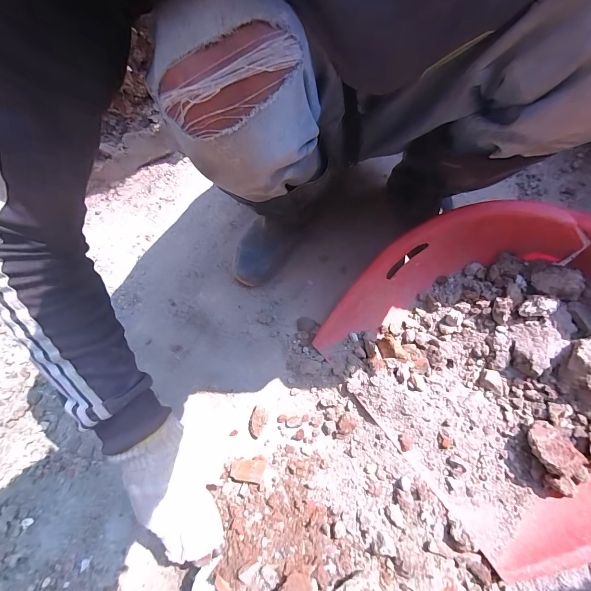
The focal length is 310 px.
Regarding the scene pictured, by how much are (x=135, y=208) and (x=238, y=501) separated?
0.604m

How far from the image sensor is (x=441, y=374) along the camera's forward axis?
46.3 cm

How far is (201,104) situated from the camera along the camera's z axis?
0.622 ft

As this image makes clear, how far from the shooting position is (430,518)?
383mm

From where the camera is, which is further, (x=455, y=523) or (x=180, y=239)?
(x=180, y=239)

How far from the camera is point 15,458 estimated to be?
1.425 feet

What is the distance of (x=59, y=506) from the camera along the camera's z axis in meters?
0.417

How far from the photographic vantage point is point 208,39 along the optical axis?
0.175 metres

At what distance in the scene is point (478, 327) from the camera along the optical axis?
1.616 ft

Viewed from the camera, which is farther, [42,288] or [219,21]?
[42,288]

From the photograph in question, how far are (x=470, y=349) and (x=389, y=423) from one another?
0.182 meters

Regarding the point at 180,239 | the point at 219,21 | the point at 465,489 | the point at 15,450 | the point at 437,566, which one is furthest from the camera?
the point at 180,239

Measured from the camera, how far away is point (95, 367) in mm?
288

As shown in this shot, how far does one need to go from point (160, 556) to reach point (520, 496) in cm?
47.5

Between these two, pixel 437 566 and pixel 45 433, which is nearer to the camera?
pixel 437 566

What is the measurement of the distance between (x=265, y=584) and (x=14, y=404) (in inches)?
17.63

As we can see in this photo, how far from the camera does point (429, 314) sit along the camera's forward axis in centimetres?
51.8

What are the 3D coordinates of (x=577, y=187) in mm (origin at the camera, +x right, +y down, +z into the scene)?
(568, -216, 614)

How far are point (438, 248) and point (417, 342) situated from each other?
157 millimetres

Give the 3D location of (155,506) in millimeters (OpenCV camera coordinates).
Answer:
(-139, 208, 302)

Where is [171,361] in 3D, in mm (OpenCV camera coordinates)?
(-215, 114, 527)

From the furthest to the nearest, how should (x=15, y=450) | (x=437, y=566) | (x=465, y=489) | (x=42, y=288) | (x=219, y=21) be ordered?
(x=15, y=450) → (x=465, y=489) → (x=437, y=566) → (x=42, y=288) → (x=219, y=21)

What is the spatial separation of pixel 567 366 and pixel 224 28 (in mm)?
547
